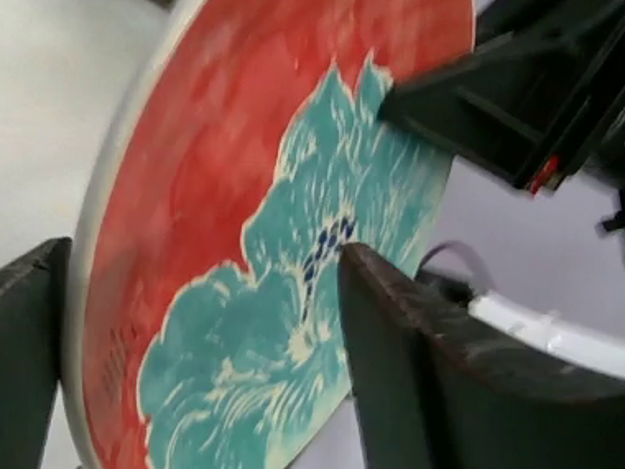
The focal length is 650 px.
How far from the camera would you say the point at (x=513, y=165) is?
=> 29.2 centimeters
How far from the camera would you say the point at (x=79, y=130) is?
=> 39.7 centimeters
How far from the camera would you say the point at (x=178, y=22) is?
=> 12.3 centimeters
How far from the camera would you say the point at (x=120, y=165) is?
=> 12.4 centimeters
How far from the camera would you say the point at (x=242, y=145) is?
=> 18.3 centimeters
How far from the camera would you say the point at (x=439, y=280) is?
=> 55.3 centimeters
